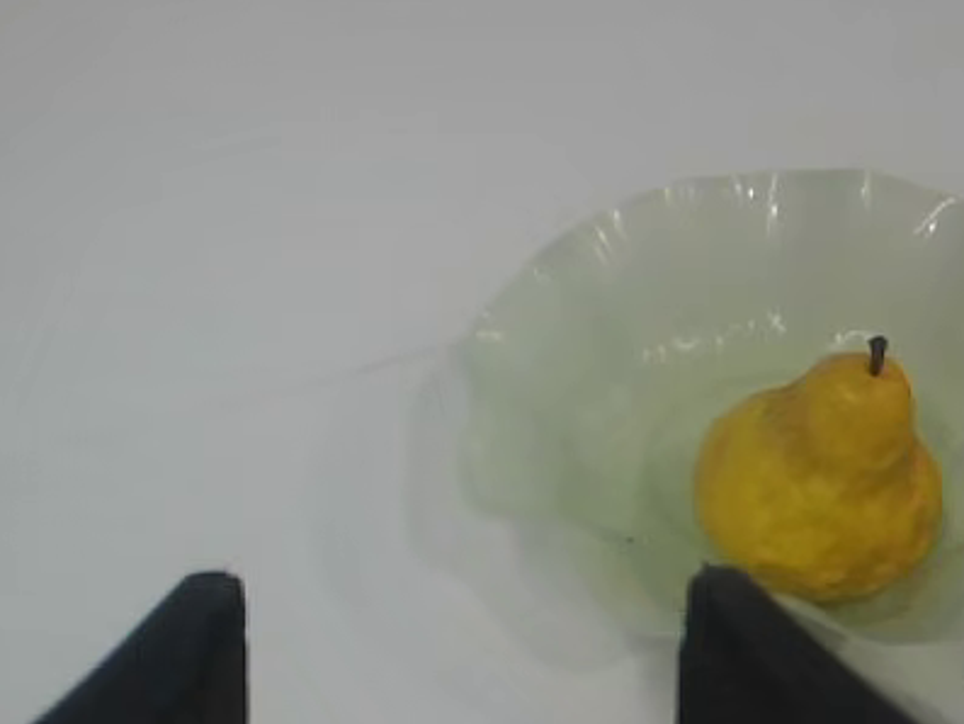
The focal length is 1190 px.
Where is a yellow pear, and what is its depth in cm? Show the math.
Location: (817, 477)
Endpoints: (717, 543), (918, 439)
Span in the image = sqrt((918 - 717)^2 + (543 - 439)^2) = 226 px
Actual span ≈ 6.6 cm
Depth = focal length * actual span / span in the image = 1190 * 6.6 / 226 = 34.8 cm
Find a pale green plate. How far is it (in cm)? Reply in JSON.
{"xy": [693, 295], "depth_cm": 48.1}
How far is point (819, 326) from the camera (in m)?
0.472
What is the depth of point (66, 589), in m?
0.463
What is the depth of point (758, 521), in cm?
36.1
